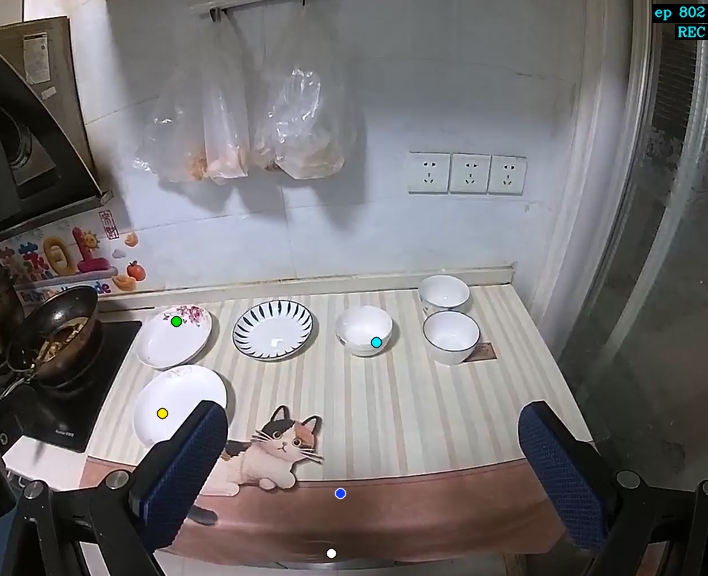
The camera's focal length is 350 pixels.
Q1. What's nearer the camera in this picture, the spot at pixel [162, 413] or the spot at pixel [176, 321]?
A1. The spot at pixel [162, 413] is nearer the lens.

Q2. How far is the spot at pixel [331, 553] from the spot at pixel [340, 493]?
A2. About 0.123 metres apart.

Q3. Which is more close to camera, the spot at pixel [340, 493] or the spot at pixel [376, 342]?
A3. I'd say the spot at pixel [340, 493].

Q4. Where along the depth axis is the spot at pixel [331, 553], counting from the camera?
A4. About 0.443 metres from the camera.

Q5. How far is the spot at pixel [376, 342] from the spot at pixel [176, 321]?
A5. About 0.509 metres.

